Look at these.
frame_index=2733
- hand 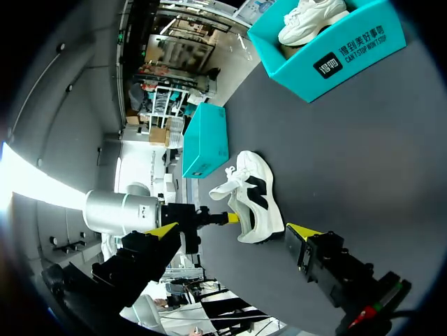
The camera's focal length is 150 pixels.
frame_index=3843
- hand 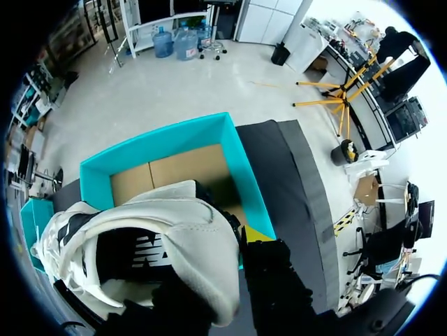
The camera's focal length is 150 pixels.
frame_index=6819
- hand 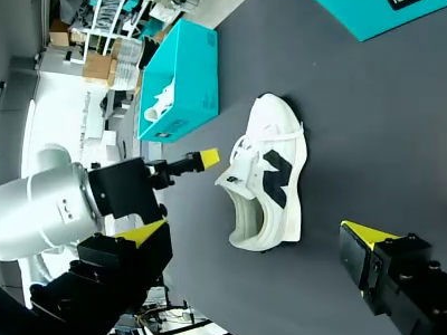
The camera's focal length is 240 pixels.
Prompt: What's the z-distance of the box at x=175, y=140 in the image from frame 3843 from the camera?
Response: 0.30 m.

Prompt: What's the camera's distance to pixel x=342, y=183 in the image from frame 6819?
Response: 0.34 m.

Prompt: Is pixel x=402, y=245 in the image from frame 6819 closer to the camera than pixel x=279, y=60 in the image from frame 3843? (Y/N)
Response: Y.

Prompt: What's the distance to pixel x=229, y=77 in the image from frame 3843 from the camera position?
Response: 1.47 m.

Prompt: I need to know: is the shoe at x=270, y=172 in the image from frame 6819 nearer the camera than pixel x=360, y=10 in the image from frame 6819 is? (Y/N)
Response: N.

